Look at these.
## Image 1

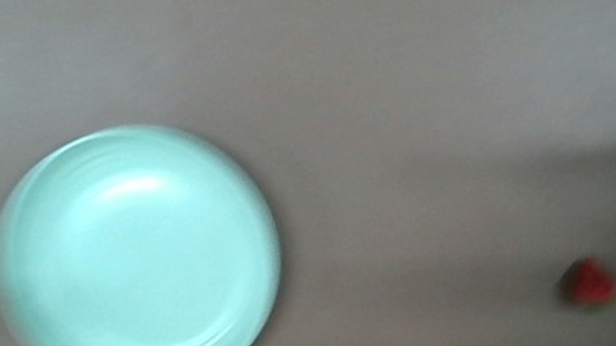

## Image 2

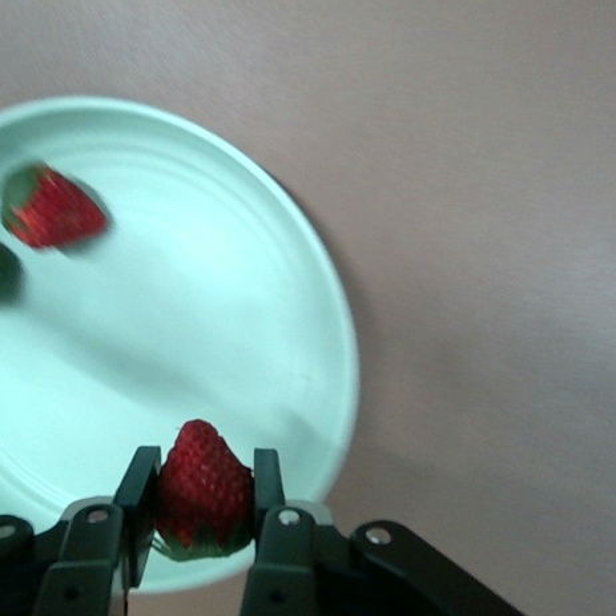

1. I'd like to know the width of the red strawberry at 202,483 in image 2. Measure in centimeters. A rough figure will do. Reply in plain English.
A gripper closing on the red strawberry at 202,483 in image 2 needs an opening of about 3cm.
